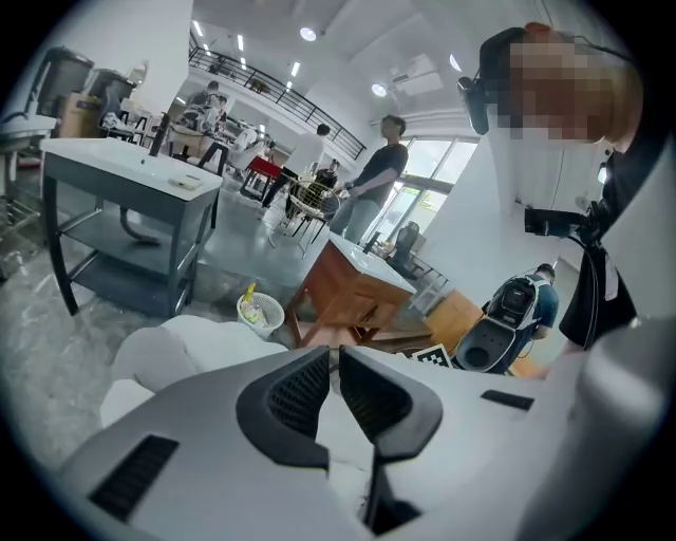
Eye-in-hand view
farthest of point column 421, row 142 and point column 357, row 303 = point column 421, row 142
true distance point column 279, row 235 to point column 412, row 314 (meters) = 2.5
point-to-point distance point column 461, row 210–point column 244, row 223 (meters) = 3.7
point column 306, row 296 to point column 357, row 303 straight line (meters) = 0.5
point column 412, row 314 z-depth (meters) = 2.6
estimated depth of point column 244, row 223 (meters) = 1.6
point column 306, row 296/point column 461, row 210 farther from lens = point column 461, row 210
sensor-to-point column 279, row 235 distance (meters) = 1.9
